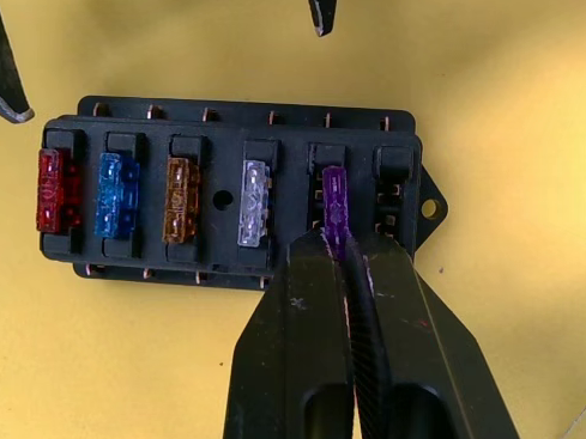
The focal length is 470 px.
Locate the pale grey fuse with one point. (255, 203)
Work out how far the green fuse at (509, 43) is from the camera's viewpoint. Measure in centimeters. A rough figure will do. not in frame
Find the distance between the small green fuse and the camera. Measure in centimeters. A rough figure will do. no small green fuse visible
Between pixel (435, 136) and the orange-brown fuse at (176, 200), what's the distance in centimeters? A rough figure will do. ~7 cm
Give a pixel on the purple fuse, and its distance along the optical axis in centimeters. (333, 215), 11 cm
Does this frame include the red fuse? yes
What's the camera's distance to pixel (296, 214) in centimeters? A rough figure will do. ~11 cm
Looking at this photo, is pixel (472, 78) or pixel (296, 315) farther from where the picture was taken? pixel (472, 78)
